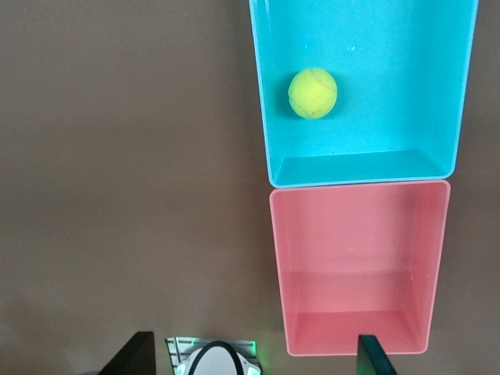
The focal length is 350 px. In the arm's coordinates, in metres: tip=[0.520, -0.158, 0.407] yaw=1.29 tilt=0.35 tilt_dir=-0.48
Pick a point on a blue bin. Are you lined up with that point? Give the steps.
Blue bin: at (396, 55)
Spot straight below the gripper: (291, 137)
Offset right in the image ≈ 0.144 m
Offset up in the image ≈ 0.114 m
Image right, in the arm's axes = (cos(yaw), sin(yaw)) = (cos(1.29), sin(1.29)) = (0.277, 0.961)
Image up, in the arm's axes = (-sin(yaw), cos(yaw)) = (-0.961, 0.277)
Move = offset right × image right + offset up × image up = 0.144 × (0.277, 0.961) + 0.114 × (-0.961, 0.277) = (-0.070, 0.170) m
New position = tip + move = (0.520, -0.158) + (-0.070, 0.170) = (0.450, 0.012) m
Distance to move = √((-0.070)² + 0.170²) = 0.184 m
Lined up (within 0.02 m)? 0.184 ≥ 0.02, so no
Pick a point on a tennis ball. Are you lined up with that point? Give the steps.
Tennis ball: at (312, 91)
Spot straight below the gripper: (291, 137)
Offset right in the image ≈ 0.029 m
Offset up in the image ≈ 0.074 m
Image right, in the arm's axes = (cos(yaw), sin(yaw)) = (cos(1.29), sin(1.29)) = (0.277, 0.961)
Image up, in the arm's axes = (-sin(yaw), cos(yaw)) = (-0.961, 0.277)
Move = offset right × image right + offset up × image up = 0.029 × (0.277, 0.961) + 0.074 × (-0.961, 0.277) = (-0.063, 0.048) m
New position = tip + move = (0.520, -0.158) + (-0.063, 0.048) = (0.457, -0.110) m
Distance to move = √((-0.063)² + 0.048²) = 0.079 m
Lined up (within 0.02 m)? 0.079 ≥ 0.02, so no
